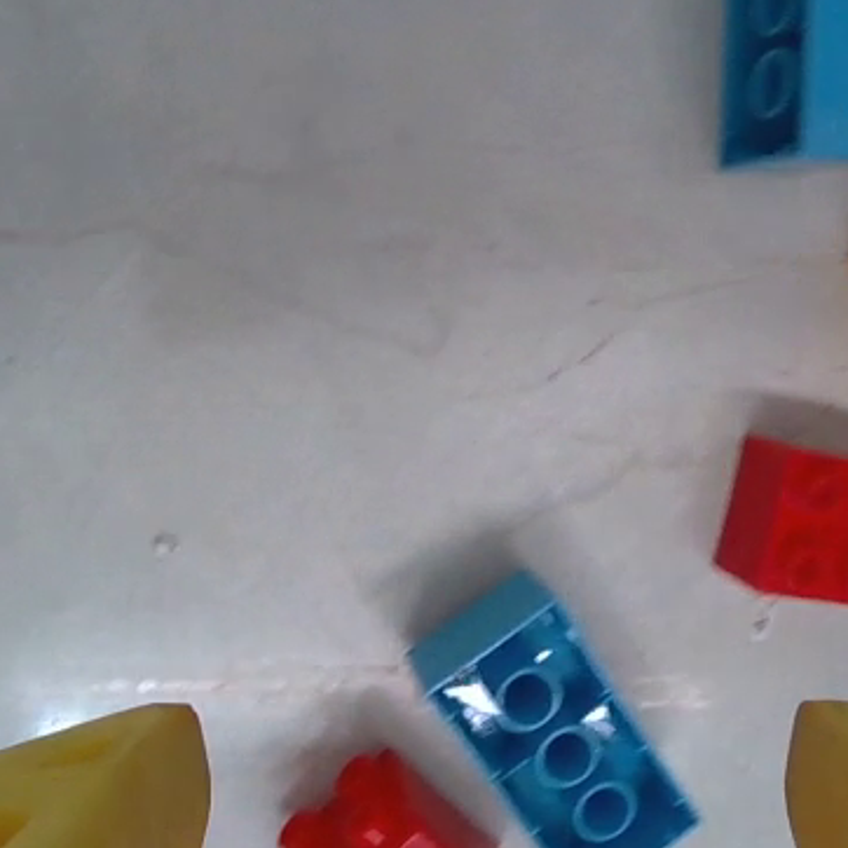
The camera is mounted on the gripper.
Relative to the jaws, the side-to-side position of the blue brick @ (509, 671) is 4 mm right.
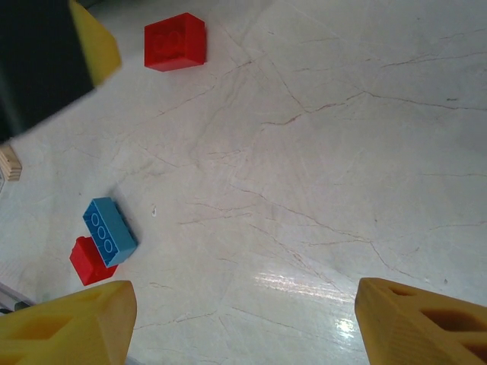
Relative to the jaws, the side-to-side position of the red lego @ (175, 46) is 50 mm left.
